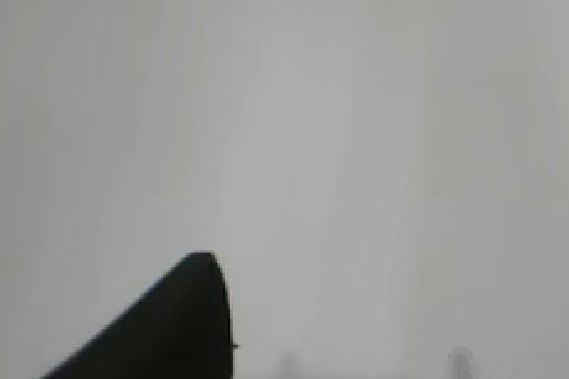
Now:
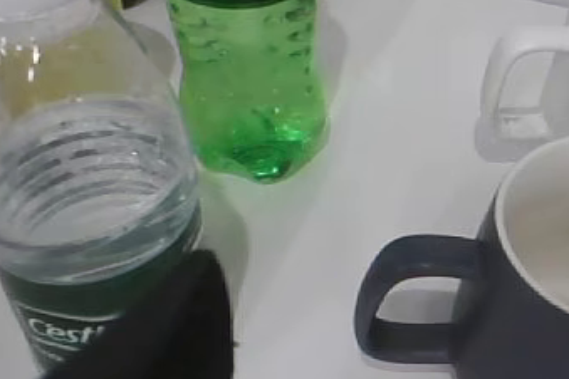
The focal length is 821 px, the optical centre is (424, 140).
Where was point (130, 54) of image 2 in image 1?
out of view
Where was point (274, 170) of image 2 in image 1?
out of view
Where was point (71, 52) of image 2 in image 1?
out of view
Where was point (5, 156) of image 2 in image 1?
out of view
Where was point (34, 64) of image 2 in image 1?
out of view
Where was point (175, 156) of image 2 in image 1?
out of view
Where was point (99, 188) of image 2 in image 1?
out of view
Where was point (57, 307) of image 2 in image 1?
out of view
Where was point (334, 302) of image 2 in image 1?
out of view
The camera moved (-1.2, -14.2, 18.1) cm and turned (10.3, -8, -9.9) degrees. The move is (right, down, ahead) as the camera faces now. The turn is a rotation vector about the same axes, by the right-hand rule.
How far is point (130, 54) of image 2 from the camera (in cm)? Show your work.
In image 1: out of view, so can't triangulate
Depth by eye ≈ 20.1 cm
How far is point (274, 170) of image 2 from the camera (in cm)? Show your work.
In image 1: out of view, so can't triangulate
Depth by eye ≈ 34.0 cm
